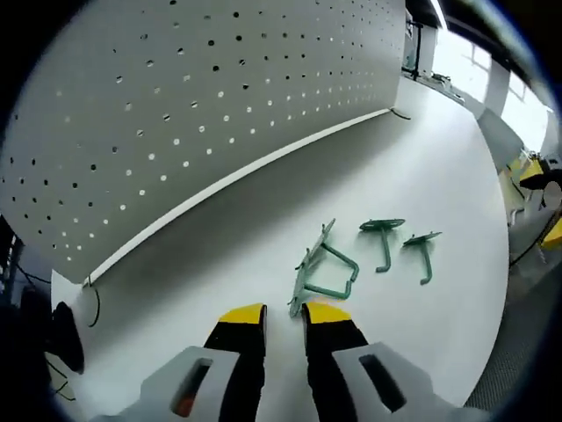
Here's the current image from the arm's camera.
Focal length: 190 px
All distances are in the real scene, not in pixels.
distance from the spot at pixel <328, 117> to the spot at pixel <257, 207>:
18 cm
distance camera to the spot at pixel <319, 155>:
23 cm
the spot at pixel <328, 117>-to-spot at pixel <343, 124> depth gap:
4 cm
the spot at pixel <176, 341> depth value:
11 cm
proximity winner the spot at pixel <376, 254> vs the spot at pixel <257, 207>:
the spot at pixel <376, 254>
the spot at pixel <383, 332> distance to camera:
10 cm
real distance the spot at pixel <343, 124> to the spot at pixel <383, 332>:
31 cm
